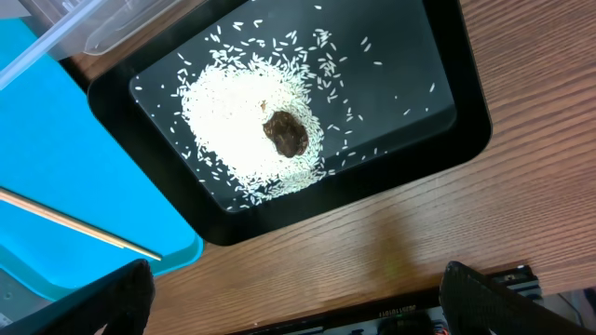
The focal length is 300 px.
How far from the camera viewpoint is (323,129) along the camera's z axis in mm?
268

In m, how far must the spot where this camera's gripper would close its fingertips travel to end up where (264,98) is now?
0.19

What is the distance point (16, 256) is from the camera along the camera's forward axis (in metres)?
0.41

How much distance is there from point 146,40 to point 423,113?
23.6cm

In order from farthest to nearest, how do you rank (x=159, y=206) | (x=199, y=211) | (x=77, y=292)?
(x=159, y=206), (x=199, y=211), (x=77, y=292)

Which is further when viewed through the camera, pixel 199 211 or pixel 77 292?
pixel 199 211

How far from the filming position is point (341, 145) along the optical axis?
274mm

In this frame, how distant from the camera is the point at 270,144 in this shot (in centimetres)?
28.0

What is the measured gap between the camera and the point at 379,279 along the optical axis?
1.185ft

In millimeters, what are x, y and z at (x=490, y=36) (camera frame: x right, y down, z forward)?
(142, -94, 218)

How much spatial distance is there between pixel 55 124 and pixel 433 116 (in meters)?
0.36

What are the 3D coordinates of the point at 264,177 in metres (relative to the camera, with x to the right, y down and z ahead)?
(-0.031, 0.011, 0.300)

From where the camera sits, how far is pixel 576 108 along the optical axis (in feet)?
0.78

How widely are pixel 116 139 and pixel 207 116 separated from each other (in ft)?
0.25

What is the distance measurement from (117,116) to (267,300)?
0.952 feet

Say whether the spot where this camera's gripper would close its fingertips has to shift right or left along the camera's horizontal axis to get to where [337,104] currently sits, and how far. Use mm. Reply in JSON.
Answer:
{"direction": "right", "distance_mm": 36}

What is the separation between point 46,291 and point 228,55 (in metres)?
0.44

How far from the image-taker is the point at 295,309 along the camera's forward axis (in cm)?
40.8

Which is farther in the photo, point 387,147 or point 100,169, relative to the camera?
point 100,169

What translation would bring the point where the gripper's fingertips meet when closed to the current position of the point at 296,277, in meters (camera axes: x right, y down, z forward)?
(0.002, 0.104, 0.280)

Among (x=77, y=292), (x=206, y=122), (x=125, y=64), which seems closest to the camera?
(x=77, y=292)

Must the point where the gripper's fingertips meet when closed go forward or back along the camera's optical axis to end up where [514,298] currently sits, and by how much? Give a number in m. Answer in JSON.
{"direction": "back", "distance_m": 0.026}

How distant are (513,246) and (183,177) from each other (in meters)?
0.35

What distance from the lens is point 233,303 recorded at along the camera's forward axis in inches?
16.37

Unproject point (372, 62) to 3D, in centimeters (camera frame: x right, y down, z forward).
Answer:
(6.0, -8.1, 23.5)

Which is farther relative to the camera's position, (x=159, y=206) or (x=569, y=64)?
(x=159, y=206)

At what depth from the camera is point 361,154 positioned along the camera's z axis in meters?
0.28
